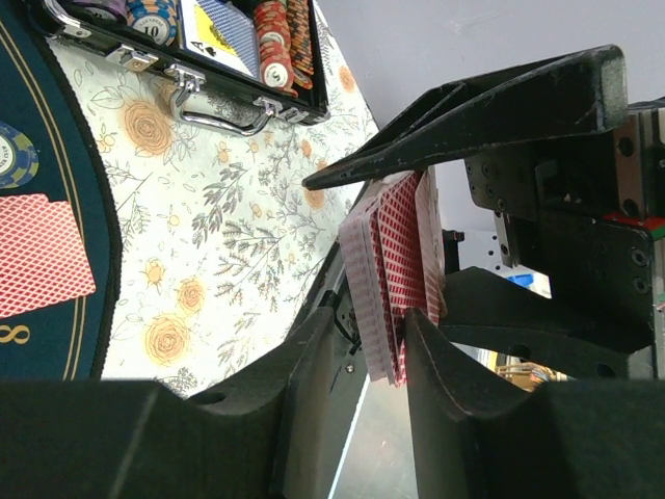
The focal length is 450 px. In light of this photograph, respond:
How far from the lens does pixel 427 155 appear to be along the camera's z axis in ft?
0.523

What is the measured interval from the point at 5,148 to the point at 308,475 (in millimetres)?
273

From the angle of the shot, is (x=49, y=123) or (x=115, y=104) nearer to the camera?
(x=49, y=123)

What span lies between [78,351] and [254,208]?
0.213 meters

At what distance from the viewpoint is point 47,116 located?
31.1 cm

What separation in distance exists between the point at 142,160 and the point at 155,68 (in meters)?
0.072

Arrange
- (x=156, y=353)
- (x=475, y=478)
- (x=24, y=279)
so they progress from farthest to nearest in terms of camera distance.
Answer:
(x=156, y=353)
(x=24, y=279)
(x=475, y=478)

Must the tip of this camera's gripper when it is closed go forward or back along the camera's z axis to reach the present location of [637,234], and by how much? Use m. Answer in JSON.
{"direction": "back", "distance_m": 0.018}

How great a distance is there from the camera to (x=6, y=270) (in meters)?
0.279

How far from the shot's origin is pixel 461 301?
0.197m

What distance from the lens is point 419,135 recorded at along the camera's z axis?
160 millimetres

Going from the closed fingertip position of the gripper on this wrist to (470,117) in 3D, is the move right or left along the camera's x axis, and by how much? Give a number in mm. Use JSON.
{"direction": "right", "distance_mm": 34}

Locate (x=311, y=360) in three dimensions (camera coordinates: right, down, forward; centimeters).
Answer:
(-0.4, 2.3, 9.5)

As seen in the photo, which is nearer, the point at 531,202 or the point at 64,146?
the point at 531,202

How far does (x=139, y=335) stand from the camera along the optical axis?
1.132 feet

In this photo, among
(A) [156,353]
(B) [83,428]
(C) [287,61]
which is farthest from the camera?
(C) [287,61]

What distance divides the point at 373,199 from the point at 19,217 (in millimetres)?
250

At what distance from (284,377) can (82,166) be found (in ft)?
0.990

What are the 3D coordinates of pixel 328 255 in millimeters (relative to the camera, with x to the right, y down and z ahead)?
(-3, 7, 565)

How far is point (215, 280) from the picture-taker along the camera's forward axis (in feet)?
1.353

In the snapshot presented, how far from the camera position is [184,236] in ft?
1.286

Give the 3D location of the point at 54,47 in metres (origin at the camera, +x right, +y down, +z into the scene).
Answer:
(-0.190, -0.139, 0.327)

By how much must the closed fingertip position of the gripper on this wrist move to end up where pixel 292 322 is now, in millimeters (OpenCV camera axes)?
(-55, 59, 340)

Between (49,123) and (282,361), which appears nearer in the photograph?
(282,361)

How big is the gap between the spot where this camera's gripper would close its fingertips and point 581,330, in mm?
79

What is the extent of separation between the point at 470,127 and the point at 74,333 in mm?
280

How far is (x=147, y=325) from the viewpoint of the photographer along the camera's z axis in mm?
351
